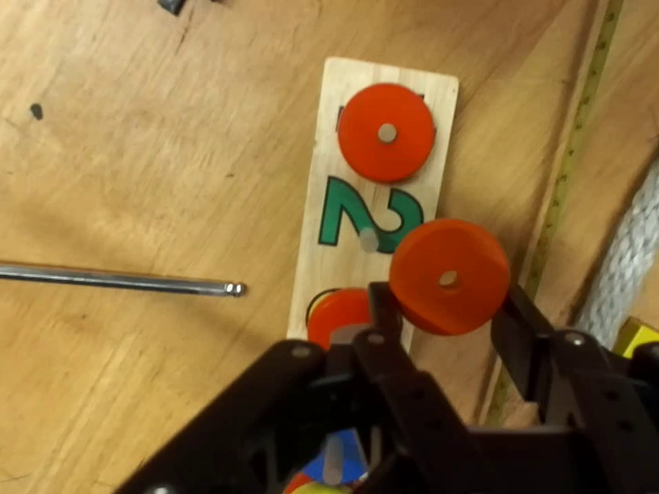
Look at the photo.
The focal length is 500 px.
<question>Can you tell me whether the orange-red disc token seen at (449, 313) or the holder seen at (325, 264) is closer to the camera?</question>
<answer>the orange-red disc token</answer>
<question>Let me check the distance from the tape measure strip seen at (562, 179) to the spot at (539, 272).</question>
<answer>3.8 cm</answer>
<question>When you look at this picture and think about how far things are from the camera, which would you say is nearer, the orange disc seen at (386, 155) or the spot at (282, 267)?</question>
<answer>the orange disc seen at (386, 155)</answer>
